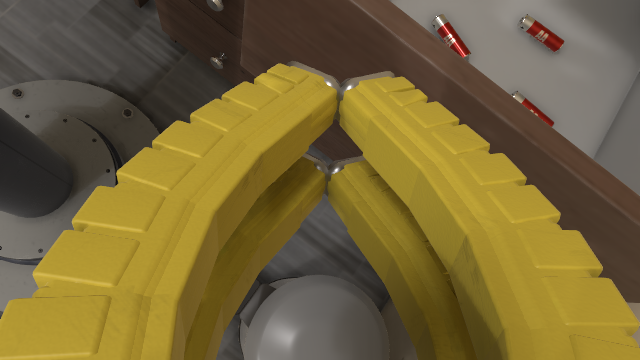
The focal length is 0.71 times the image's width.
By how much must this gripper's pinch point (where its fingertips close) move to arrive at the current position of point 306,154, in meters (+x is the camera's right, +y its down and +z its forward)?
(-0.008, 0.006, 0.003)

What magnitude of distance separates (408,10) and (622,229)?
0.940 ft

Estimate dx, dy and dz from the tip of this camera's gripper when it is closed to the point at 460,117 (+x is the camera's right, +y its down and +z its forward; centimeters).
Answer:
(8.9, -2.7, 15.6)

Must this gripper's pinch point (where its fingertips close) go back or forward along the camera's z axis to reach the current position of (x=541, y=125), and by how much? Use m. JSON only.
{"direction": "forward", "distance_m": 0.136}

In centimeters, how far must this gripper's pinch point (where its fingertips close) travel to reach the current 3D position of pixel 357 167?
1.3

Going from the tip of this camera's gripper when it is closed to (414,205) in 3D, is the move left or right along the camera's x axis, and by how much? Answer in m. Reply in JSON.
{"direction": "right", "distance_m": 0.018}

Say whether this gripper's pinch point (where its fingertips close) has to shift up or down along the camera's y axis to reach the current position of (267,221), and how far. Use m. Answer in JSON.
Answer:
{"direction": "down", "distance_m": 0.026}

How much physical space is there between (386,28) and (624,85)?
0.369 meters

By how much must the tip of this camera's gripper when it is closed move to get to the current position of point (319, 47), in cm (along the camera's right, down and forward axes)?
(-0.4, -8.3, 19.1)

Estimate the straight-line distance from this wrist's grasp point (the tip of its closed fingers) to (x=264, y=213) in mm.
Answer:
36

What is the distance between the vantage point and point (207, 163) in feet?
0.308

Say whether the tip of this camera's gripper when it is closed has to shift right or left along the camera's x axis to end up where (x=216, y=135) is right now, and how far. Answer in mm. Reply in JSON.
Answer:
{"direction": "left", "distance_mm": 27}

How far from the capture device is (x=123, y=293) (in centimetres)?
6.9

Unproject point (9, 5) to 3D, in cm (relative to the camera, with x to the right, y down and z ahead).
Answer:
(-77.9, -43.8, 115.0)

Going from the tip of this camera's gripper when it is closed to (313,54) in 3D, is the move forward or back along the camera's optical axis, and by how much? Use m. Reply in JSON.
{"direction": "forward", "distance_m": 0.204}

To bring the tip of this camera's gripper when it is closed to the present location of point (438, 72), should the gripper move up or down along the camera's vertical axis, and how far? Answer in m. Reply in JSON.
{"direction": "up", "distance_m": 0.051}

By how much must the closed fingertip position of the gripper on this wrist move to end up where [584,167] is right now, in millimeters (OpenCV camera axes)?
(159, 6, 136)

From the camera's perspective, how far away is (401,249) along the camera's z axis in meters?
0.123

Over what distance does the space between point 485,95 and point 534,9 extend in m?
0.290

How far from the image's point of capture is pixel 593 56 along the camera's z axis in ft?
1.643
